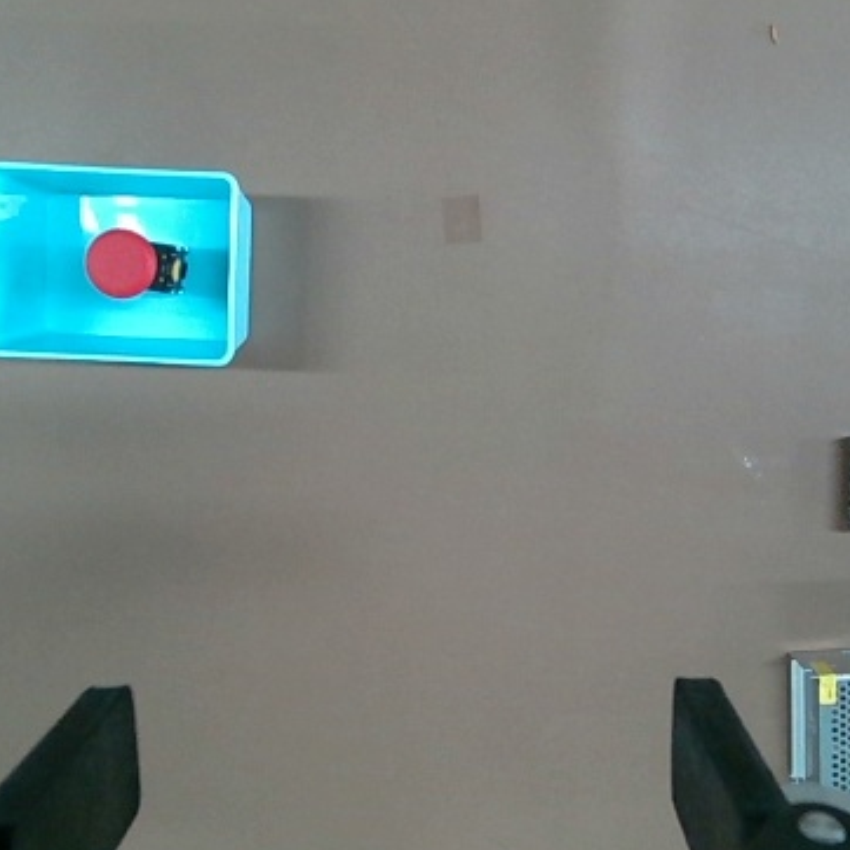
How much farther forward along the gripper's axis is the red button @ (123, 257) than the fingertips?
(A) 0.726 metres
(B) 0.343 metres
B
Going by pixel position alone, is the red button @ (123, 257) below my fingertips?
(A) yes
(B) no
B
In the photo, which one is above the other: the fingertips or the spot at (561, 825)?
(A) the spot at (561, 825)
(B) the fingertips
B
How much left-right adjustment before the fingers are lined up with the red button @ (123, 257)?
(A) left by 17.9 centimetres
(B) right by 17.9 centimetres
A
